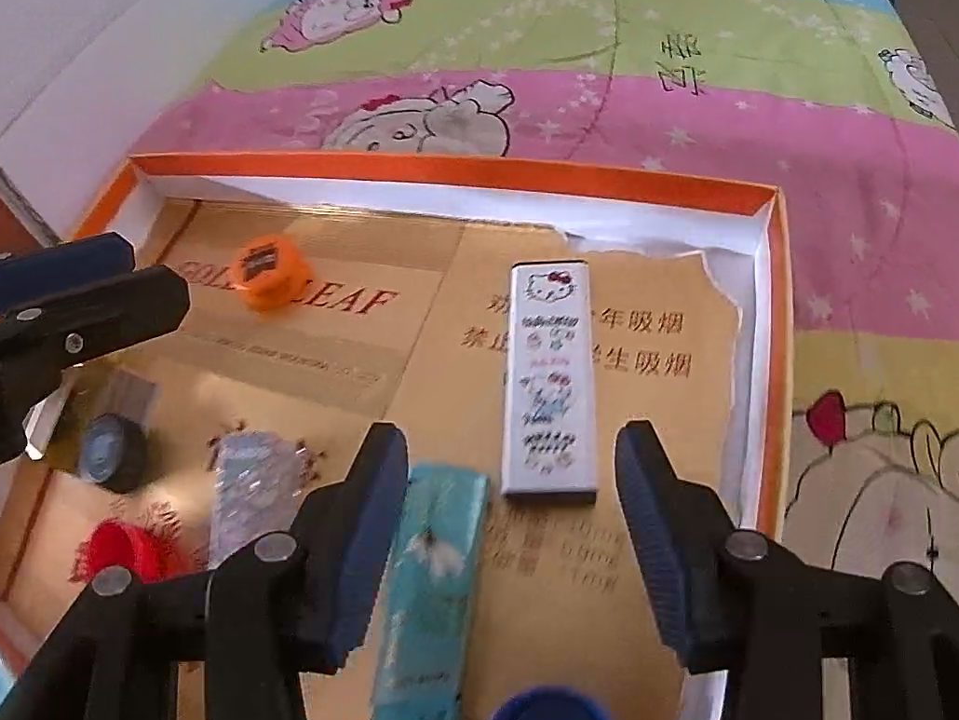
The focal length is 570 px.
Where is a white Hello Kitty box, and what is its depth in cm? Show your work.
Position in the image: (548, 373)
Endpoints: (505, 378), (594, 378)
Apparent size = 594 - 505 = 89 px
Real size ~ 2.6 cm
Distance = focal length * real size / apparent size = 570 * 2.6 / 89 = 16.7 cm
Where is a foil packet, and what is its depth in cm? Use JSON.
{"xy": [254, 475], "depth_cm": 14.5}
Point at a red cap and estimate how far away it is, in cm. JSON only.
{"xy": [125, 550], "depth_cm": 14.8}
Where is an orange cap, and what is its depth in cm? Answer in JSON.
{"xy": [267, 274], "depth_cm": 20.3}
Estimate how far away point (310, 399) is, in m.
0.181
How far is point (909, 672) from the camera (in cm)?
4.7
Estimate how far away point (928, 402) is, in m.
0.150
